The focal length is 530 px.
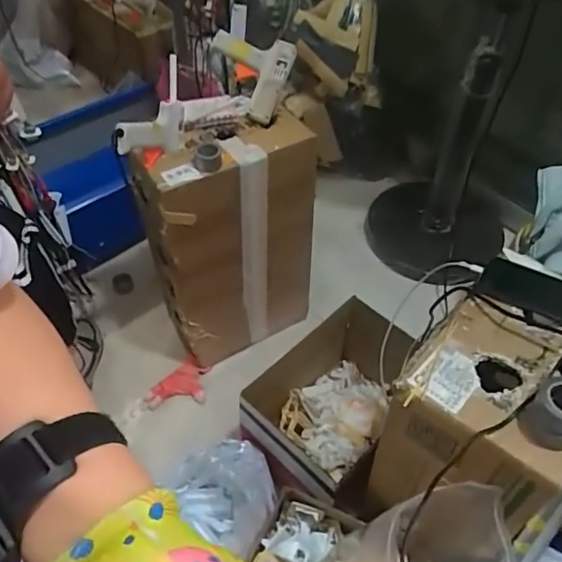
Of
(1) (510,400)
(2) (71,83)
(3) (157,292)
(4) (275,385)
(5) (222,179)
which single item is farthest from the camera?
(2) (71,83)

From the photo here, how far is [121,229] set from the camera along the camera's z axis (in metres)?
1.506

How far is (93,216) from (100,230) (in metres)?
0.049

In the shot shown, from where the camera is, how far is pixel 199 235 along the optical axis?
3.537 ft

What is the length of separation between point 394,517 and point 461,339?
0.821ft

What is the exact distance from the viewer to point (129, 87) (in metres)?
1.823

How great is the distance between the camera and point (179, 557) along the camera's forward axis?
0.213 metres

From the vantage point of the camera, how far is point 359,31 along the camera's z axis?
69.28 inches

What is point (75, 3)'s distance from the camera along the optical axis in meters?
2.250

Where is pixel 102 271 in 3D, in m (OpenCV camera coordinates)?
(-0.504, -0.026, 1.498)

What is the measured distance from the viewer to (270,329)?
139.2 centimetres

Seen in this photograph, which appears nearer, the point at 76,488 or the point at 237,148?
the point at 76,488

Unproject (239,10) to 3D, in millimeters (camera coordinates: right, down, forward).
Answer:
(-112, -727, 1426)

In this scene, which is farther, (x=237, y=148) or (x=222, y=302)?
(x=222, y=302)

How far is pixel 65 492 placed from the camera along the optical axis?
0.765 ft

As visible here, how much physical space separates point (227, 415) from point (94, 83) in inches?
64.45

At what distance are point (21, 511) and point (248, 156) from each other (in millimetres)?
842

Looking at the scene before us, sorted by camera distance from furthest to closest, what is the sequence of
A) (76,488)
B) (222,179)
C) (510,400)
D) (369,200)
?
(369,200)
(222,179)
(510,400)
(76,488)

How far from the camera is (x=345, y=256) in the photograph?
5.686ft

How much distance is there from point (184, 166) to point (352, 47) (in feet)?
3.751

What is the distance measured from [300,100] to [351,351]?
972 millimetres

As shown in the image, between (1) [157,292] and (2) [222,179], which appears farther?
(1) [157,292]

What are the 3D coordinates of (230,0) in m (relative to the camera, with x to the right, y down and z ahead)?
(-0.135, -0.754, 1.423)
